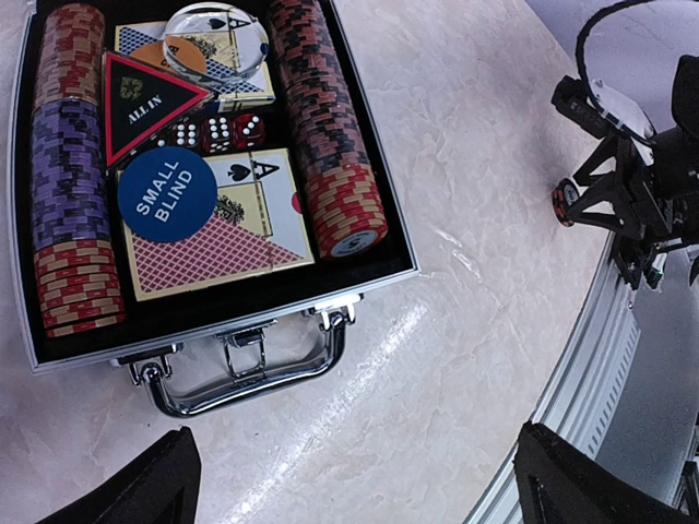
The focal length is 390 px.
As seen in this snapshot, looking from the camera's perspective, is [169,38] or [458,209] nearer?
[169,38]

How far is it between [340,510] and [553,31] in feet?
2.139

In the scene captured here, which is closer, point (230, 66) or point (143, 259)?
point (143, 259)

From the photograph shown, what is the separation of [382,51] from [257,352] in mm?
247

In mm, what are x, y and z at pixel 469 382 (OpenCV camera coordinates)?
(84, 85, 258)

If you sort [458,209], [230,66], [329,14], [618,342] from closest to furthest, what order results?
[230,66] < [329,14] < [458,209] < [618,342]

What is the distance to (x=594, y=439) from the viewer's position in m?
0.315

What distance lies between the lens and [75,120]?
138 millimetres

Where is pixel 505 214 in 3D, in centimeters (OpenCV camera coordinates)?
(13.0, -4.1, 30.6)

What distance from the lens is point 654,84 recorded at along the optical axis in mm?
432

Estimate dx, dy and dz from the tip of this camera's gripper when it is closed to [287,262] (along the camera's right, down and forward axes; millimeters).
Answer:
(-33, -51, 96)

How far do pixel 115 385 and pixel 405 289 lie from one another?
0.595ft

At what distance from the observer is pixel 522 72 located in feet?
1.227

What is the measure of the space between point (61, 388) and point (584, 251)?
1.479 feet

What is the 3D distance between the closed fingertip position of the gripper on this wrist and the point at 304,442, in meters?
0.121

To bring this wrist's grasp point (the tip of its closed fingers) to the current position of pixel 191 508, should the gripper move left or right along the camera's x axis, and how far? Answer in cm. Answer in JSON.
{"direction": "left", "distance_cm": 4.5}

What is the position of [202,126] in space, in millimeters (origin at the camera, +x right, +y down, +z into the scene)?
(-80, -73, 188)

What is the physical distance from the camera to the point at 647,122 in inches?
9.46

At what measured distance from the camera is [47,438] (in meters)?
0.140

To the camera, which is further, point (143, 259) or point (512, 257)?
point (512, 257)

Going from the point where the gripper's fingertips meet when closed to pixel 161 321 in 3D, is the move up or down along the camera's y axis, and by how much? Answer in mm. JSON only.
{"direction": "up", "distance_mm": 25}

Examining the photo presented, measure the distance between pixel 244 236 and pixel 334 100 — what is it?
3.45 inches

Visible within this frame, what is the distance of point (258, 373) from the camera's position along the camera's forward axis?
19.3 centimetres

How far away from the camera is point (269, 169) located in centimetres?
19.3

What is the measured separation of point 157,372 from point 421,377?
161 millimetres

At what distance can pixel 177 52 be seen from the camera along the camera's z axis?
0.569 feet

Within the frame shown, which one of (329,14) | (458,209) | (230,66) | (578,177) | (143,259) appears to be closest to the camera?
(143,259)
